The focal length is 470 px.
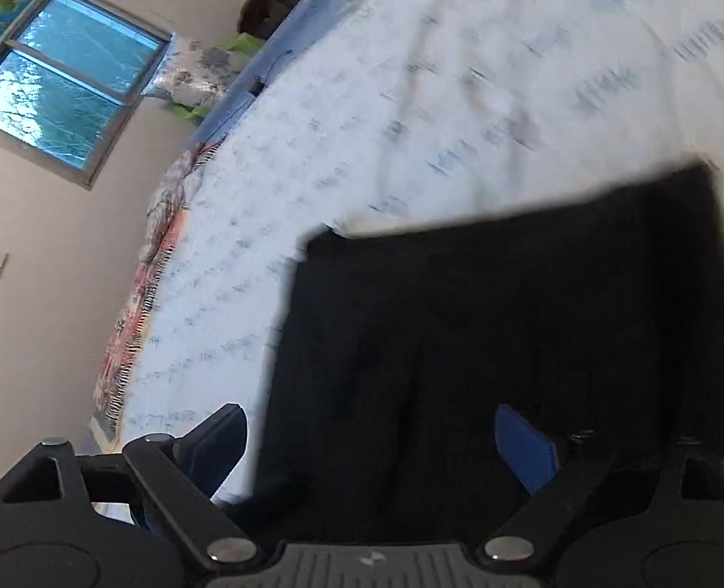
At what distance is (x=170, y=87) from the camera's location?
224.0 cm

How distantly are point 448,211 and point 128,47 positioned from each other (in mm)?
2961

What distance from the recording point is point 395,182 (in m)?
0.314

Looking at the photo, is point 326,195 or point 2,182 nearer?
point 326,195

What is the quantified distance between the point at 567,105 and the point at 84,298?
2374 millimetres

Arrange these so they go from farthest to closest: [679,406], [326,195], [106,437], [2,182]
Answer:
1. [2,182]
2. [106,437]
3. [326,195]
4. [679,406]

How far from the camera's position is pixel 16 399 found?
1.774 m

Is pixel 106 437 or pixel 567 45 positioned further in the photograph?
pixel 106 437

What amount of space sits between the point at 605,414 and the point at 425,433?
8.4 cm

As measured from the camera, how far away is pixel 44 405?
6.076 ft

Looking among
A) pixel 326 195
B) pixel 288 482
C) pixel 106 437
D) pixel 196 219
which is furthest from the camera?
pixel 106 437

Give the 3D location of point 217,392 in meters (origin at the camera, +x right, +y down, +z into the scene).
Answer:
(-0.138, 0.093, 0.428)

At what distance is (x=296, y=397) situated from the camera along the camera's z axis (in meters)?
0.286

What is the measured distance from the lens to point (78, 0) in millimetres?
2166

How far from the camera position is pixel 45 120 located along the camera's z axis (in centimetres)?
203.9

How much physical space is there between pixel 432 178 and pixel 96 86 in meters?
2.748

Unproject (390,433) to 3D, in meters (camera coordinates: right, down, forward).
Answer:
(0.013, 0.065, 0.214)

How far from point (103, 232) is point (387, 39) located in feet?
7.161

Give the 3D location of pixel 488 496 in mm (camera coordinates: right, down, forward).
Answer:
(43, 69, 146)

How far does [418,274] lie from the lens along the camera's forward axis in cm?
24.1

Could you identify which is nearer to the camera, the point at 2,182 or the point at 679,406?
the point at 679,406

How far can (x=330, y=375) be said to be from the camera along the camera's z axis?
0.266 meters

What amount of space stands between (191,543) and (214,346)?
1.482ft
